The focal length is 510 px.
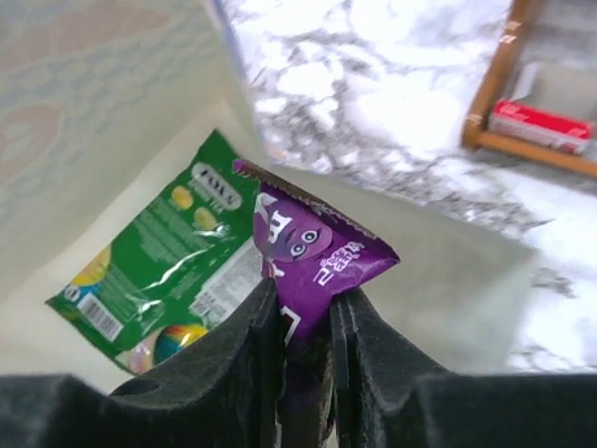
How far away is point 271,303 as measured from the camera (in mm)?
124

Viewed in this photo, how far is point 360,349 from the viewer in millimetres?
90

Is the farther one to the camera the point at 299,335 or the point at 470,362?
the point at 470,362

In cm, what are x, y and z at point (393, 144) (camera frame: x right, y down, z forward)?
(8.0, -6.6, 42.3)

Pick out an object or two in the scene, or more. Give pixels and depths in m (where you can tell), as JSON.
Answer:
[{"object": "purple packet", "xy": [317, 251], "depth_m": 0.130}, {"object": "green packet", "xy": [165, 274]}]

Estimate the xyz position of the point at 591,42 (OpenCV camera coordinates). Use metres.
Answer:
(0.240, -0.150, 0.402)

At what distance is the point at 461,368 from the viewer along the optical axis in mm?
340

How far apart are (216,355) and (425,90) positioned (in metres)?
0.391

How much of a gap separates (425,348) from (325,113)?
0.731 feet

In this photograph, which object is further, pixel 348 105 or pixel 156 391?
pixel 348 105

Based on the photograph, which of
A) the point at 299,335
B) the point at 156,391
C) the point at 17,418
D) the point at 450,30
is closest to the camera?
the point at 17,418

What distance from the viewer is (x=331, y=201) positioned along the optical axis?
41.9 cm

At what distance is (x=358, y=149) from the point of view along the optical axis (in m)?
0.432

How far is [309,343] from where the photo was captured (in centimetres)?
12.6

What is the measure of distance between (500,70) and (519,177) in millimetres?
81

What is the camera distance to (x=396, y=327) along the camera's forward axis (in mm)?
364

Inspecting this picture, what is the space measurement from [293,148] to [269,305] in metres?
0.342

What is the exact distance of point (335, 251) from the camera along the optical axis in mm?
129
